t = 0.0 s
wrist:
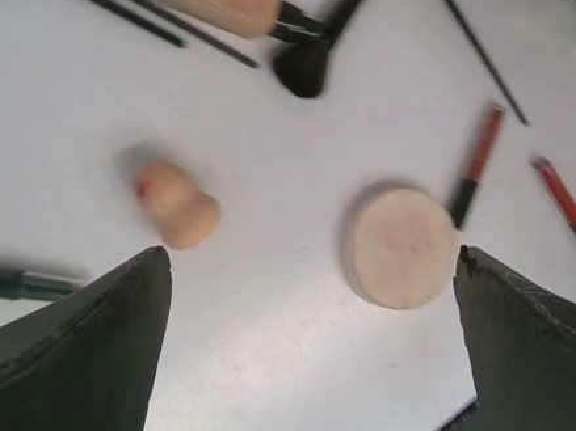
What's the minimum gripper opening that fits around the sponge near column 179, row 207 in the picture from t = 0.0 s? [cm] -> about 3.4 cm
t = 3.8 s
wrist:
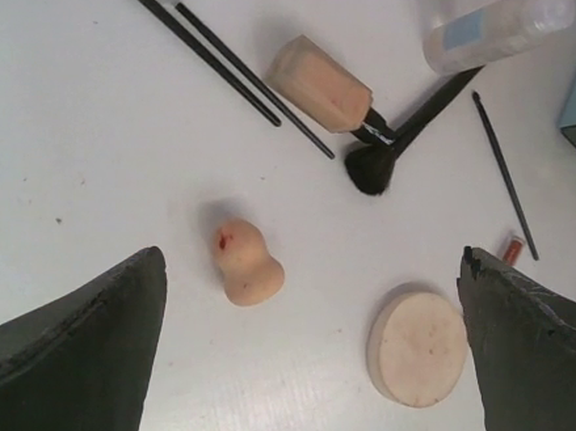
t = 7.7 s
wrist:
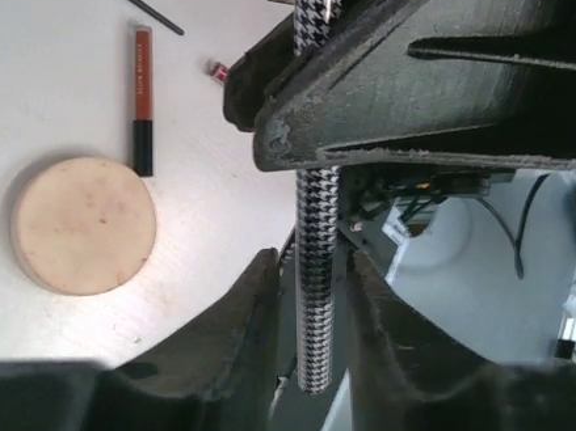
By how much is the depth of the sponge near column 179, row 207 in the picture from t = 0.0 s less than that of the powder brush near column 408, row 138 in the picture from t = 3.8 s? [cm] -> 11.8 cm
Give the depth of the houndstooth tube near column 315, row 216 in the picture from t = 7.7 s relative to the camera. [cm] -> about 12.7 cm
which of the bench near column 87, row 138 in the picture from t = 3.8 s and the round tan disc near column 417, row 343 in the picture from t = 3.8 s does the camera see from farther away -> the round tan disc
